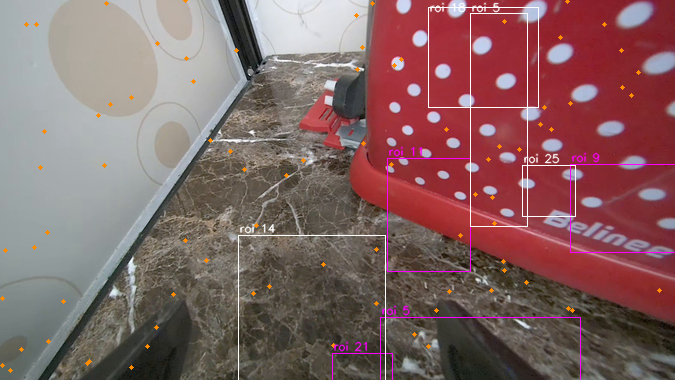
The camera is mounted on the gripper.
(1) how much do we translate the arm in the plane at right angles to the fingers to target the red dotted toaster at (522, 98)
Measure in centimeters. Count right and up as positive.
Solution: [8.6, 6.4]
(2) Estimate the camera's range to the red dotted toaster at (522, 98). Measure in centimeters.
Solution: 10.4
